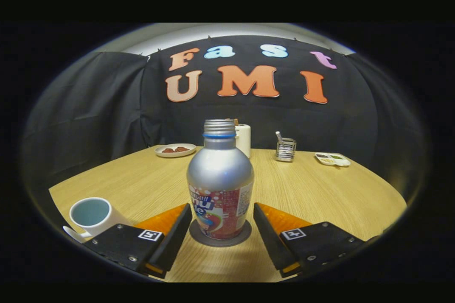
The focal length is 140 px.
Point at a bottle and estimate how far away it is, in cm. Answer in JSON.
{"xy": [220, 182], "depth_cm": 11.2}
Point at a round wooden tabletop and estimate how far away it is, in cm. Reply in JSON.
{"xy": [304, 191], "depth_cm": 27.7}
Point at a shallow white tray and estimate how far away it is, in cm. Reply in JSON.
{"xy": [332, 159], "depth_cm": 43.8}
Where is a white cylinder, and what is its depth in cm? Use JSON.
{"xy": [243, 140], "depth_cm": 53.9}
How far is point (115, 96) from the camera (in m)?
0.745
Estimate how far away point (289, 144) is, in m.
0.491
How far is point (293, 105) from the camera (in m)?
0.634
